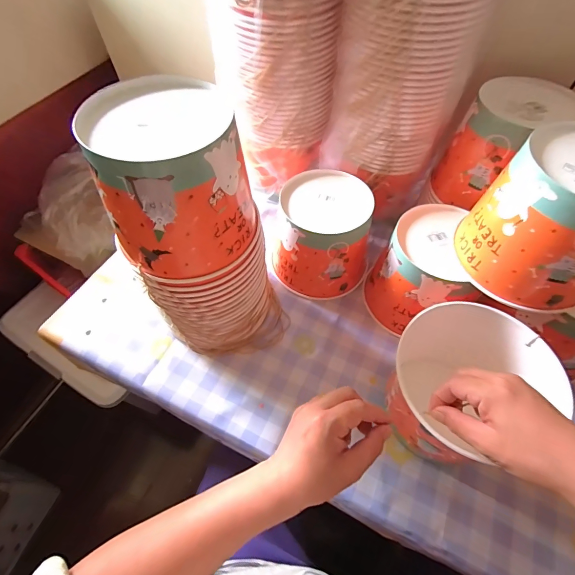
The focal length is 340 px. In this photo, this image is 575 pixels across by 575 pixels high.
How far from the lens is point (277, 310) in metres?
0.532

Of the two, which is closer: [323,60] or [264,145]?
[323,60]

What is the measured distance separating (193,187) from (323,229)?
213 millimetres

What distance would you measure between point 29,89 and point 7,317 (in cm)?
68.8

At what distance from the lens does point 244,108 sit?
51.4cm

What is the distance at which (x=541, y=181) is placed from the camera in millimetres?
303

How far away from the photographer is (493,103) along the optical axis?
423 mm

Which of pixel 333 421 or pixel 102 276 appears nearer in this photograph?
pixel 333 421

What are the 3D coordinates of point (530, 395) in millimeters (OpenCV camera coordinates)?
(186, 82, 261)

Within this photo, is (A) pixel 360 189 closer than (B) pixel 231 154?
No

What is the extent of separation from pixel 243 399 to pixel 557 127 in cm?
46.8

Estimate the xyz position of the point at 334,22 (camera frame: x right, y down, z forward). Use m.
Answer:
(0.061, -0.343, 0.442)

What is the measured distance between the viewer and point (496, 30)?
589mm

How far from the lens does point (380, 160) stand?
0.497 m

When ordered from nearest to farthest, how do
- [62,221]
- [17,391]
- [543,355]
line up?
1. [543,355]
2. [62,221]
3. [17,391]

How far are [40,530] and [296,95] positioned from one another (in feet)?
4.847

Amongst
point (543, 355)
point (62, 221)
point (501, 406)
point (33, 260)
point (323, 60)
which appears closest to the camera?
point (501, 406)

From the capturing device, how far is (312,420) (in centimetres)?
30.3

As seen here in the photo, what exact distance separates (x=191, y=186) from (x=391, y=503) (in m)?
0.401

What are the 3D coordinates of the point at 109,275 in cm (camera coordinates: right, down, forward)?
(-29.6, -2.1, 56.7)

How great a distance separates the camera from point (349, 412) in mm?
303

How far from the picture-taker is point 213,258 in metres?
0.350

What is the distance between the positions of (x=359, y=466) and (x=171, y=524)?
6.97 inches
